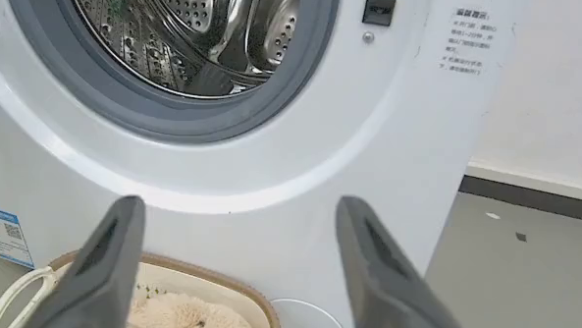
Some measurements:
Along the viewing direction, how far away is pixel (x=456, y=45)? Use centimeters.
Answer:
37.6 cm from the camera.
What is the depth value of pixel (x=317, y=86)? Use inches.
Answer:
I'd say 17.5 in.
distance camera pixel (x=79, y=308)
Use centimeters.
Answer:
Somewhere near 7.6 cm.
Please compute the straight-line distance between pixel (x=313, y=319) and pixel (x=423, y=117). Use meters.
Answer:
Straight line: 0.293 m.
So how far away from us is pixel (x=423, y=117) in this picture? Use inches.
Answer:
16.3 in from the camera.
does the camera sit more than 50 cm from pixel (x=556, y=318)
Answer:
Yes.
